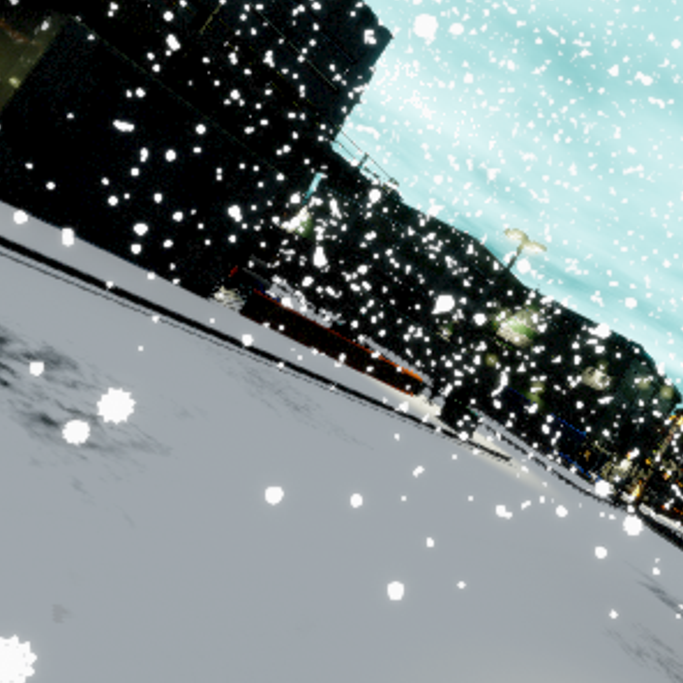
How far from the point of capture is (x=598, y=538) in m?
29.7

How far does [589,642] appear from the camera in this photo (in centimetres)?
1384

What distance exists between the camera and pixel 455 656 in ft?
31.2

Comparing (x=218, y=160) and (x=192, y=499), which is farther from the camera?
(x=218, y=160)

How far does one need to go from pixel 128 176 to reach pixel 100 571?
56.7ft

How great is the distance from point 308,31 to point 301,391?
19.5 meters

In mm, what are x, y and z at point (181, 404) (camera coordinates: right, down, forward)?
(-2560, 923, 12710)

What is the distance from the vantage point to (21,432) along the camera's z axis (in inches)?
324

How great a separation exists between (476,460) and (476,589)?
17853mm

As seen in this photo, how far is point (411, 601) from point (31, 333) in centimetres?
669

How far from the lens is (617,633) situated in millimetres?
15856

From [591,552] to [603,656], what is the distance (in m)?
12.0

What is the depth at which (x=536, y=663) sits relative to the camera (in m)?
11.0

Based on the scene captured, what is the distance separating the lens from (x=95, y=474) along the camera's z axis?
8347mm

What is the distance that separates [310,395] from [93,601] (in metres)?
15.1

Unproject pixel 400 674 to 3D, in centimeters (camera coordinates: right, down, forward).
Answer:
(65, 329, 815)

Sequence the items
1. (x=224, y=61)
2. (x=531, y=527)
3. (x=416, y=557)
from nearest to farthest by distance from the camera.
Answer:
(x=416, y=557) → (x=531, y=527) → (x=224, y=61)

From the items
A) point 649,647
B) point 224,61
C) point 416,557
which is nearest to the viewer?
point 416,557

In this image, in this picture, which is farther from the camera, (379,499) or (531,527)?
(531,527)

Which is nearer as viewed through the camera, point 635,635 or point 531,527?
point 635,635

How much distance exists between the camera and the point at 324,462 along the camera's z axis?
14.8m

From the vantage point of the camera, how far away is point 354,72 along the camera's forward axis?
35178mm

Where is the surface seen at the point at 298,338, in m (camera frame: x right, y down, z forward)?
(-1.57, -0.33, 29.63)
